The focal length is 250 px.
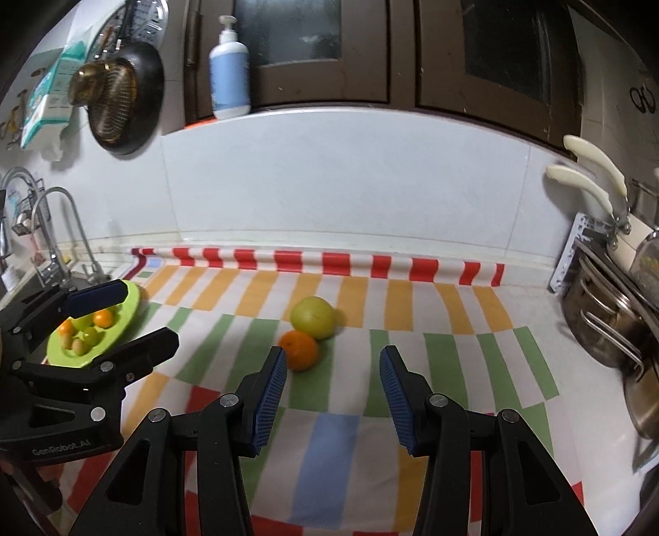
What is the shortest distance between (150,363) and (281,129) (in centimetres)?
32.0

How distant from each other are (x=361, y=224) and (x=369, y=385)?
23.0 cm

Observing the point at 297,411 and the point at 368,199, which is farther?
the point at 368,199

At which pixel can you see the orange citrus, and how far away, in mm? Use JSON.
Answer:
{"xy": [300, 351], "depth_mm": 237}

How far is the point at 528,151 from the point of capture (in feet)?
0.834

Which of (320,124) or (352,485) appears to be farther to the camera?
(320,124)

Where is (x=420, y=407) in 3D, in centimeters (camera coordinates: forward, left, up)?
(7.4, -2.9, -4.1)

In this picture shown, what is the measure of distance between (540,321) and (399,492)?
329mm

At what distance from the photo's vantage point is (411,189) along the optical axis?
0.327 m

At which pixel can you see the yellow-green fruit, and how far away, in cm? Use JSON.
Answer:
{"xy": [313, 316], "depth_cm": 26.5}

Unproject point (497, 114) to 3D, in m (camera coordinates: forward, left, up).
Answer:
(0.280, -0.269, 0.277)

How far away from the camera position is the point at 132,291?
1.071 ft

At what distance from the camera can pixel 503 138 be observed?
0.835ft

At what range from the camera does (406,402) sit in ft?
0.253

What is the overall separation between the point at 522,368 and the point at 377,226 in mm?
281

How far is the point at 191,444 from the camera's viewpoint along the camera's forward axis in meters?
0.060

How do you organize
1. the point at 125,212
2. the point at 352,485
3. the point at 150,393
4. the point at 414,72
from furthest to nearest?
the point at 125,212
the point at 414,72
the point at 150,393
the point at 352,485

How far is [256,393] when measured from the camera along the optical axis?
0.082 m

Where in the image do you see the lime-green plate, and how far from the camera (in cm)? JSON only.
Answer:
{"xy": [127, 313], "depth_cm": 28.9}

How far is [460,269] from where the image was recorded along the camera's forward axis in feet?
1.180
